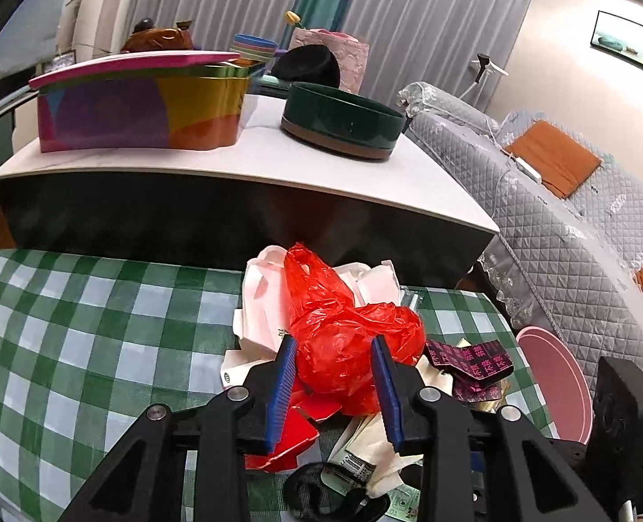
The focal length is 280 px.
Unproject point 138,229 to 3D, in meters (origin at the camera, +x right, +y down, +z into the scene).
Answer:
(-0.162, -0.030, 0.204)

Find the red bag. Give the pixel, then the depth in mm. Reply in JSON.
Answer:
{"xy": [348, 340], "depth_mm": 126}

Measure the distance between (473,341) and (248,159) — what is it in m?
0.293

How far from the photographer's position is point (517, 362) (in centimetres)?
25.5

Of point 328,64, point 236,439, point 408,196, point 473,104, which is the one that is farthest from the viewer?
point 473,104

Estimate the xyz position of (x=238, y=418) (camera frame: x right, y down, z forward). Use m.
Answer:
(-0.025, 0.045, 0.067)

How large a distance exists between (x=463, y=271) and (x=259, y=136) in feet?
0.918

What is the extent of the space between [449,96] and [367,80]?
0.627 metres

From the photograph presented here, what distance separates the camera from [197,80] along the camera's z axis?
0.534 feet

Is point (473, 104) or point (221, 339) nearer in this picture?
point (221, 339)

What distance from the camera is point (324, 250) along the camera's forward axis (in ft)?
0.822

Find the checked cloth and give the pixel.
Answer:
[89, 340]

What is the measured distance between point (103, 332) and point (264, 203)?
171mm

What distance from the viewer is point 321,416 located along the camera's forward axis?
4.76 inches

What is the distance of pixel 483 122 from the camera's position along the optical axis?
4.639 feet

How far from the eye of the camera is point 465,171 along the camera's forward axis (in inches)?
38.35

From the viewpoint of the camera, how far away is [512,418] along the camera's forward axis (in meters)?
0.056

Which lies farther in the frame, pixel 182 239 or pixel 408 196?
pixel 408 196

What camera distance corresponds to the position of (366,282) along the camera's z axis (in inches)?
8.75
